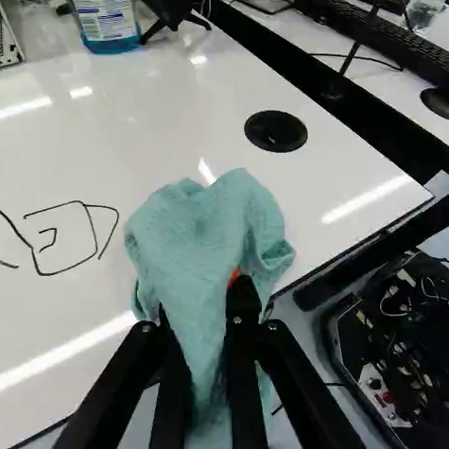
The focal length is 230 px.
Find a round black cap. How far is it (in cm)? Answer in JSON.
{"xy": [275, 131], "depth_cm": 31.8}
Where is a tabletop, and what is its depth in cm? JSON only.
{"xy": [22, 326], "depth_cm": 19.3}
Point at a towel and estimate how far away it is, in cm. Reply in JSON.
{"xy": [206, 232], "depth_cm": 15.0}
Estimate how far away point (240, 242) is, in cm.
14.3
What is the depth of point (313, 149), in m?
0.303
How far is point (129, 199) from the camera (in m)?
0.260
